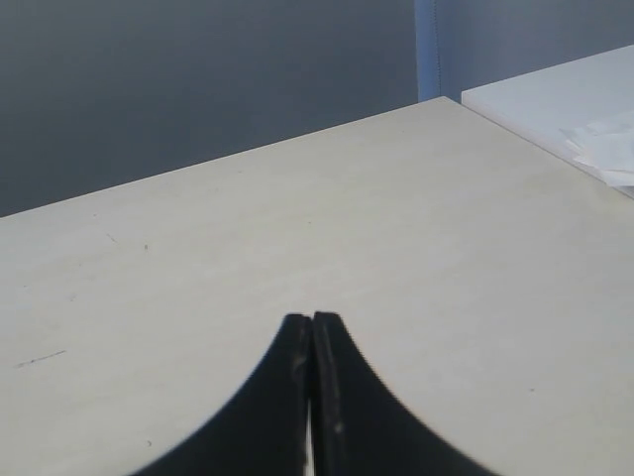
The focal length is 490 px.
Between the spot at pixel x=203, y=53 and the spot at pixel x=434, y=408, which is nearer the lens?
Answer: Looks like the spot at pixel x=434, y=408.
